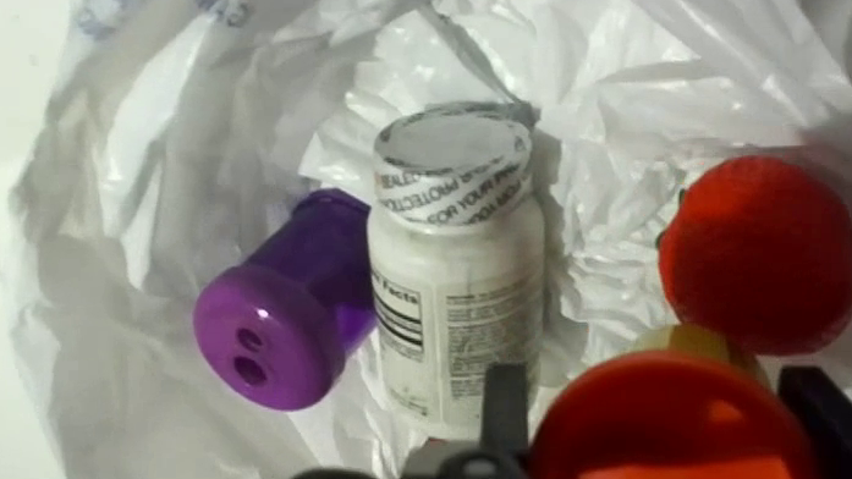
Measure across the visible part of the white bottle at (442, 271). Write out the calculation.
True size ≈ 4.4 cm
Opposite edges: (370, 271), (544, 271)
Size in pixels = 544 - 370 = 174 px
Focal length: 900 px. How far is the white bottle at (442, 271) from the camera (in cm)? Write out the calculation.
Distance from the camera = focal length × true size / size in pixels = 900 × 4.4 / 174 = 22.8 cm
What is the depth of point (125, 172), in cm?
20.5
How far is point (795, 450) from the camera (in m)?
0.145
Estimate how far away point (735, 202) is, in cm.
18.1
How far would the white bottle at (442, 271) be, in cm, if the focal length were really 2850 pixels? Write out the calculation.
Distance from the camera = focal length × true size / size in pixels = 2850 × 4.4 / 174 = 72.1 cm
